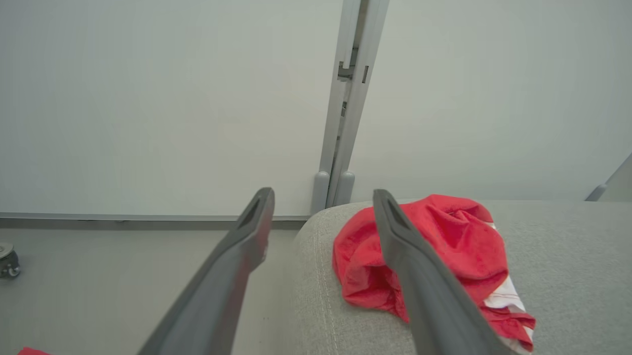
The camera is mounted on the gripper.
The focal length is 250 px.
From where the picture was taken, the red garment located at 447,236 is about 21 centimetres away.
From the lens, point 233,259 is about 8 centimetres away.
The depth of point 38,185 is 57 centimetres.
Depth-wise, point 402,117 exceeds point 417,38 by 10 centimetres.
